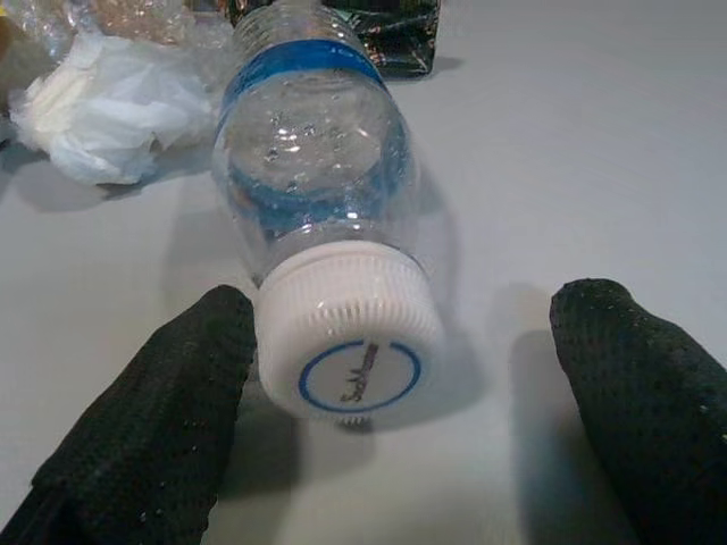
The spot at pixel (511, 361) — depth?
Approximately 10.7 cm
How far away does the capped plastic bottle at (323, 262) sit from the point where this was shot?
Approximately 7.0 cm
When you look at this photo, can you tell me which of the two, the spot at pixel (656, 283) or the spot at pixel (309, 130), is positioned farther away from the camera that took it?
The spot at pixel (656, 283)
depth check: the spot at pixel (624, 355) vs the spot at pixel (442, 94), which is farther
The spot at pixel (442, 94)
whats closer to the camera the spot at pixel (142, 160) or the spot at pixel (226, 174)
The spot at pixel (226, 174)
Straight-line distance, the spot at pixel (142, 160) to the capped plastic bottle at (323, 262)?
Approximately 12.4 cm
